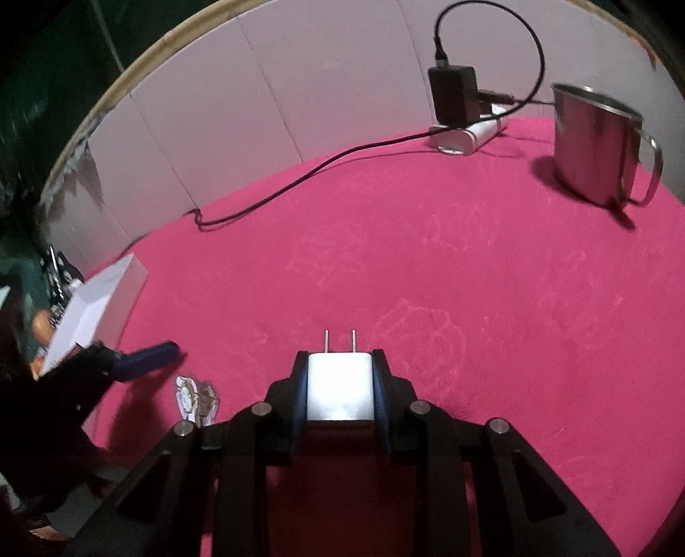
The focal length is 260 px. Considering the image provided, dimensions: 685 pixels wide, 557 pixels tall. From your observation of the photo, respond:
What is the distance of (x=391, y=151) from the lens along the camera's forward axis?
0.280 metres

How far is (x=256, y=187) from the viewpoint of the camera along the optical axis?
1.121 ft

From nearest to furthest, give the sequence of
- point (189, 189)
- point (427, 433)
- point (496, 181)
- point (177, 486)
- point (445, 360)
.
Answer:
1. point (177, 486)
2. point (427, 433)
3. point (445, 360)
4. point (496, 181)
5. point (189, 189)

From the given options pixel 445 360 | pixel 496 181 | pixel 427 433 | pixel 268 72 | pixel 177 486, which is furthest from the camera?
pixel 268 72

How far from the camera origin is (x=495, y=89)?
0.801ft

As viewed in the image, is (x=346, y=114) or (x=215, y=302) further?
(x=346, y=114)

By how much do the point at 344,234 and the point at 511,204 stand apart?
13.7 centimetres

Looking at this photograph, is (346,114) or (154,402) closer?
(154,402)

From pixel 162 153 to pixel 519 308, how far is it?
474 millimetres

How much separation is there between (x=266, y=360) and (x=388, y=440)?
0.102 m

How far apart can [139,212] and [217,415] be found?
441 millimetres

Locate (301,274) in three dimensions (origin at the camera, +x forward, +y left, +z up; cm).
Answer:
(19.1, 2.8, 1.1)

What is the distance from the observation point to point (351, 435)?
0.110 meters

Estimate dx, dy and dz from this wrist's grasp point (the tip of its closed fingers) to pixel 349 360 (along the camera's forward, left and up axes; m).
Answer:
(-0.021, -0.003, 0.007)

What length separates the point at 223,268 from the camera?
23.4cm

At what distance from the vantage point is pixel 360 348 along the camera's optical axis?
0.452ft

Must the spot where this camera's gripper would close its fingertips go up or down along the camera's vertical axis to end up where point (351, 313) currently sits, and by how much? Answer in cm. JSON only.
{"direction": "up", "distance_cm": 2.2}

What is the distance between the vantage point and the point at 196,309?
0.688 ft

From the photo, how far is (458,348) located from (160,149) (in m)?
0.456

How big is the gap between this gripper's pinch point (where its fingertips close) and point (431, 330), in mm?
49

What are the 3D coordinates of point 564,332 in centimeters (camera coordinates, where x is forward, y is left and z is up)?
(9.9, -11.7, -2.2)

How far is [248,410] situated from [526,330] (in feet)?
0.432

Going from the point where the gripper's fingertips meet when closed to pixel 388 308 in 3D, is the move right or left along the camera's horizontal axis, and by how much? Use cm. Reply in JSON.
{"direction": "right", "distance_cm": 2.7}

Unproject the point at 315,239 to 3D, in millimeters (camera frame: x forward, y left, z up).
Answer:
(213, 20, 41)

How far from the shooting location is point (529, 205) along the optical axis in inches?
6.26

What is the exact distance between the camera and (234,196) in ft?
1.153
